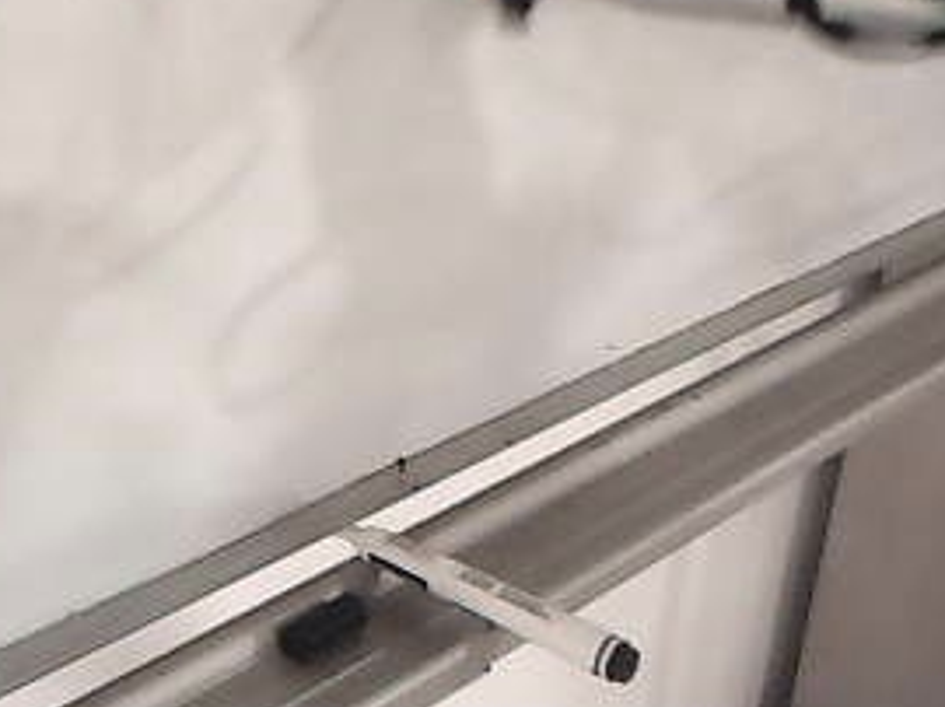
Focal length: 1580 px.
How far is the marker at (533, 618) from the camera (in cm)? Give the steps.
Physical size ≈ 11.6 cm
Edge pixels: (359, 528), (635, 672)
Size in the image = sqrt((635 - 359)^2 + (672 - 528)^2) = 311 px
Distance = focal length * physical size / size in the image = 1580 * 11.6 / 311 = 58.9 cm
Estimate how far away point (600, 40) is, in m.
0.610
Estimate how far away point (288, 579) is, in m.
0.595
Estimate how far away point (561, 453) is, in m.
0.697
